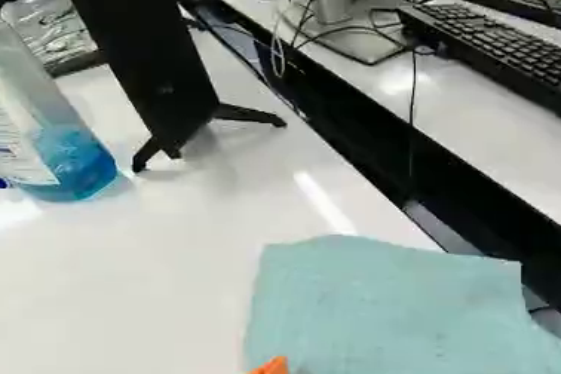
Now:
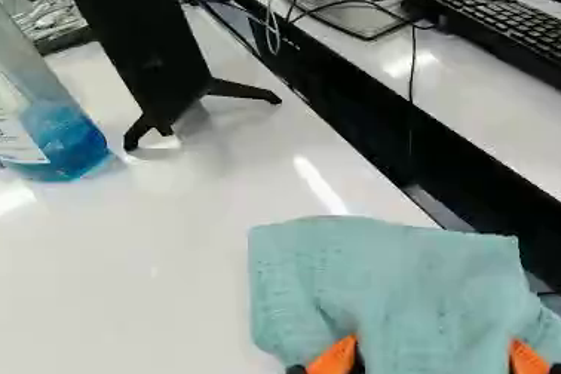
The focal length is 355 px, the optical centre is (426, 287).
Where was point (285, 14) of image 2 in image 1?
[290, 39]
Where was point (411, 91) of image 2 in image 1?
[412, 114]
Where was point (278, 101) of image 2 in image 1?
[282, 124]
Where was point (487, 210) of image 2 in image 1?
[484, 227]
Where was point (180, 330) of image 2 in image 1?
[185, 349]
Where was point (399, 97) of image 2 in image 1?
[401, 120]
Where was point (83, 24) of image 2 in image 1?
[94, 48]
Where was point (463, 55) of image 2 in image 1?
[462, 80]
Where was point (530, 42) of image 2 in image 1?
[526, 68]
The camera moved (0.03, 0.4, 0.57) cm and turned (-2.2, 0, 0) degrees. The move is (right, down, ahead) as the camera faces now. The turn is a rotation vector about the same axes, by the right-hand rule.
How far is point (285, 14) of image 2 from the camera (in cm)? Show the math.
In image 1: (290, 39)
Lens distortion: small
Without the rotation = (290, 39) rotated by (2.2, 0, 0) degrees = (286, 18)
Shift in y = 18 − 14 = 4 px, too small to triangulate
Depth by eye ≈ 52.3 cm
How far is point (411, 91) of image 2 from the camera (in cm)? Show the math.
In image 1: (412, 114)
Lens distortion: small
Without the rotation = (412, 114) rotated by (2.2, 0, 0) degrees = (412, 97)
Shift in y = 97 − 91 = 6 px, too small to triangulate
Depth by eye ≈ 38.8 cm
